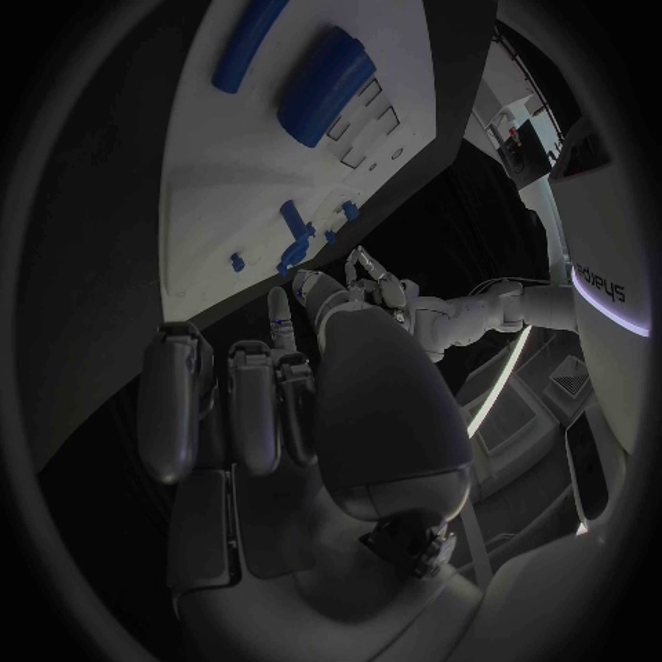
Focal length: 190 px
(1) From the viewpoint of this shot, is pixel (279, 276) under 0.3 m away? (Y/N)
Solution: N
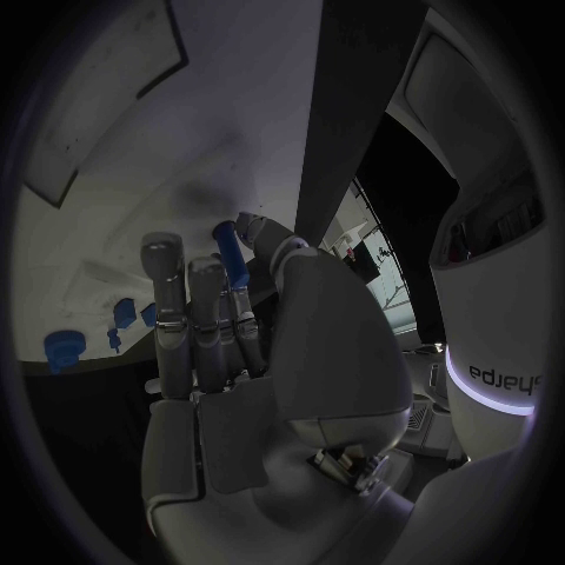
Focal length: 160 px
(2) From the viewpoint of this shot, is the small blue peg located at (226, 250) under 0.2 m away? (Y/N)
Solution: Y
